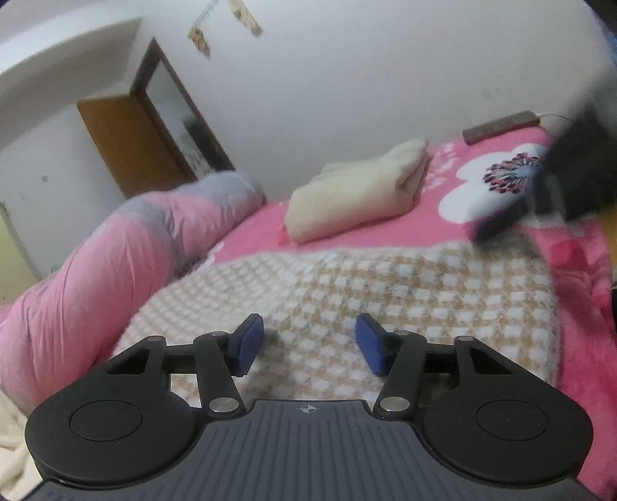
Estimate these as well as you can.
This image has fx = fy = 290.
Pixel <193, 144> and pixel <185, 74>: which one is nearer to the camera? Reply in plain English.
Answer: Looking at pixel <193, 144> and pixel <185, 74>, the camera sits closer to pixel <185, 74>.
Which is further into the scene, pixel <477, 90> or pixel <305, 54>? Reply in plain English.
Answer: Ranking pixel <477, 90> and pixel <305, 54> by depth, the farther comes out as pixel <305, 54>.
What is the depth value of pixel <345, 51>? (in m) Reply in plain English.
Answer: From the viewpoint of this photo, pixel <345, 51> is 1.12 meters away.
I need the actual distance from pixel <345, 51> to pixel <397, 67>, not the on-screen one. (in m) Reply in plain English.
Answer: A string stretched from pixel <345, 51> to pixel <397, 67> would measure 0.26 meters.
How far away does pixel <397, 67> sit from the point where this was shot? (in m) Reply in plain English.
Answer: Looking through the camera, pixel <397, 67> is about 1.05 meters away.
